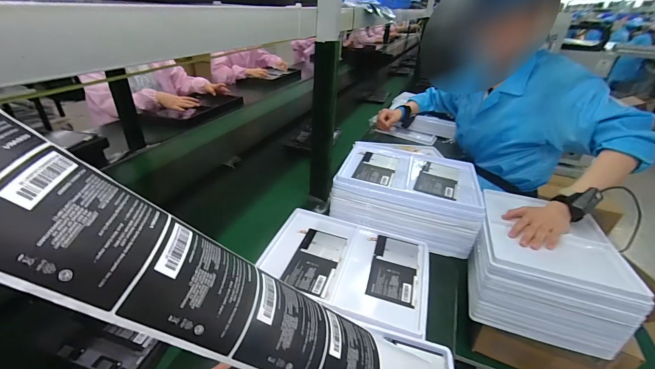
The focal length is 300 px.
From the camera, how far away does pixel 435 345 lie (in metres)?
0.475

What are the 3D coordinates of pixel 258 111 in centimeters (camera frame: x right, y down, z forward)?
(-34.9, -36.5, 150.7)

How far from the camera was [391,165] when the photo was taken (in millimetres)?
770

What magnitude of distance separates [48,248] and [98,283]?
3.1cm

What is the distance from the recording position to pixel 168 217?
0.218m

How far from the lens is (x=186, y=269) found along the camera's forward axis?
19.9 cm

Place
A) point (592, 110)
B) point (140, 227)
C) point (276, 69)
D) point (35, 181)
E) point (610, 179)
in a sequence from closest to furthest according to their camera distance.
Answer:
point (35, 181) < point (140, 227) < point (610, 179) < point (592, 110) < point (276, 69)

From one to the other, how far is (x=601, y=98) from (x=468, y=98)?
1.285 feet

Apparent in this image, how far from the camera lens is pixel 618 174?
2.251ft

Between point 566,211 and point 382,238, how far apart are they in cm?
40.2

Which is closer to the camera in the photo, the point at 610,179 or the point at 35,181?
the point at 35,181

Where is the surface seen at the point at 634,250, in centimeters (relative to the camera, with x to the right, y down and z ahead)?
(194.0, 41.5, 194.9)

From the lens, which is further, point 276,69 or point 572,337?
point 276,69

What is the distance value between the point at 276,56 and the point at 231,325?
220.3 cm

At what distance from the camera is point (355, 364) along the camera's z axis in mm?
282

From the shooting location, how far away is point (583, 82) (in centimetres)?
78.8

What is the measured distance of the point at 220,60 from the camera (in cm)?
191.0

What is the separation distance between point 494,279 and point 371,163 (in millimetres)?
363

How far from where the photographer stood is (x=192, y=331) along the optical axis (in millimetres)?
195

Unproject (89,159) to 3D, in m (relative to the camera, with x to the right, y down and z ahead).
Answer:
(-0.725, -0.076, 0.903)

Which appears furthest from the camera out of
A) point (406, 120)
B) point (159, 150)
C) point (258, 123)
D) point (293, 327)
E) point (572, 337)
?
point (258, 123)

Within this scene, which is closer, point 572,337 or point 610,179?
point 572,337

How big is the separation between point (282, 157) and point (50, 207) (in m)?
0.852
